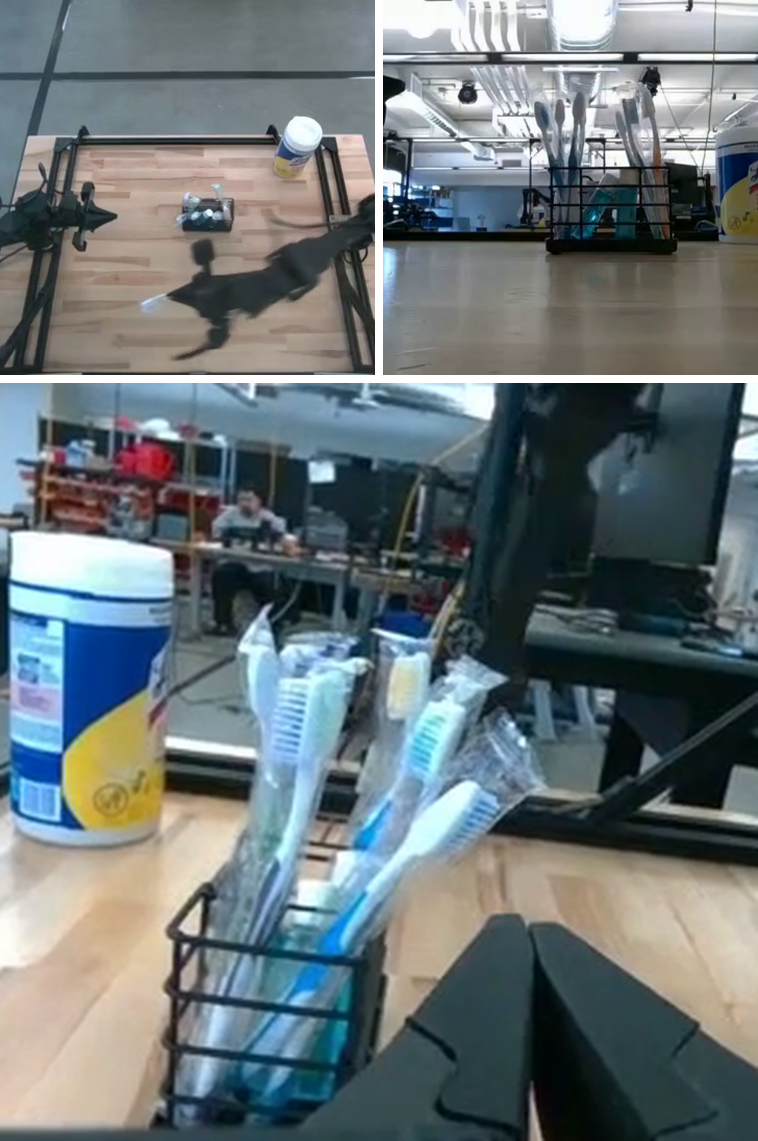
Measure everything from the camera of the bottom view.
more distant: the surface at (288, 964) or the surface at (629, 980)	the surface at (288, 964)
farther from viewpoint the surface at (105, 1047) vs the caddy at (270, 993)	the surface at (105, 1047)
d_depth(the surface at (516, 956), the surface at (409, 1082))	3 centimetres
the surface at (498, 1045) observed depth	7 centimetres
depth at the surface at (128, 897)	67 centimetres
